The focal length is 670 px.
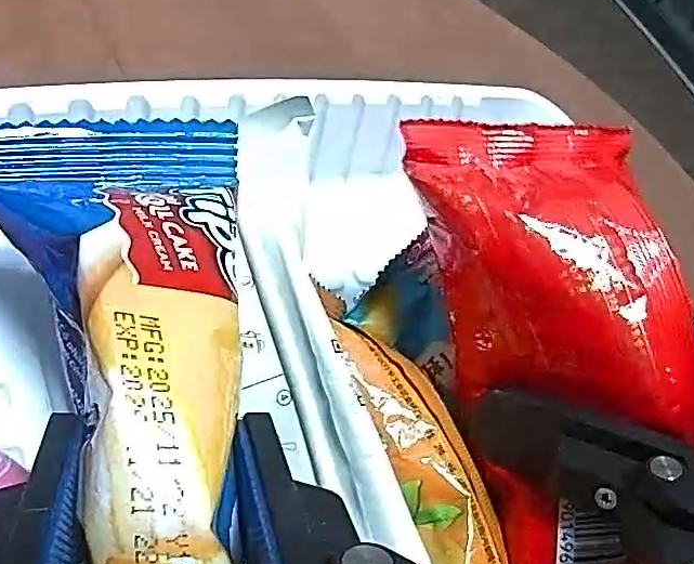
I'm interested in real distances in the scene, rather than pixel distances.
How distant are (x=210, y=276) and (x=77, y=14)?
160mm

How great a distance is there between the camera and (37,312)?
0.153m

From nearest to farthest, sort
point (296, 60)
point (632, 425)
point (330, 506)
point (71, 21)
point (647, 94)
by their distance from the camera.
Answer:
1. point (330, 506)
2. point (632, 425)
3. point (71, 21)
4. point (296, 60)
5. point (647, 94)

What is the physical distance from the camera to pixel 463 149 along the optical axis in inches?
6.22

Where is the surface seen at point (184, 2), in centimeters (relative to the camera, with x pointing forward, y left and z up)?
(25.2, 6.2, 11.5)

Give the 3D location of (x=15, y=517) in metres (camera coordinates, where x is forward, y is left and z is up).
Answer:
(0.081, 0.044, -0.034)

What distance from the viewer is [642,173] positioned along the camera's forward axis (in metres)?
0.354

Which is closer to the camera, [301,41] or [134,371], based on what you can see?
[134,371]

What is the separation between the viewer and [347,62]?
0.901 feet

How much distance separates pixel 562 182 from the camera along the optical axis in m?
0.160

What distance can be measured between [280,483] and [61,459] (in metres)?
0.034

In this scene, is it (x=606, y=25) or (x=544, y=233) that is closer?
(x=544, y=233)

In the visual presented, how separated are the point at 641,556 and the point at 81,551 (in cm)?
10.8

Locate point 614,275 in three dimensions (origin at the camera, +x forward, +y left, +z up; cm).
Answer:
(15.0, -6.4, 0.1)

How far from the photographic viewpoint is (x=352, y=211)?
0.740 feet

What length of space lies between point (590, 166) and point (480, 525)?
94 mm

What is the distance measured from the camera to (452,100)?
23.2 centimetres

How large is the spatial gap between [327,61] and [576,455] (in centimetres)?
19.1

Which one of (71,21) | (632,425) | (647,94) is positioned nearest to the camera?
(632,425)

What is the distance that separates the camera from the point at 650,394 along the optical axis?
14.4cm

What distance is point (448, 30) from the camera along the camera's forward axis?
1.097 ft

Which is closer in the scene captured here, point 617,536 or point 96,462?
point 96,462

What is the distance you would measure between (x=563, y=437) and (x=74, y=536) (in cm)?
10.4
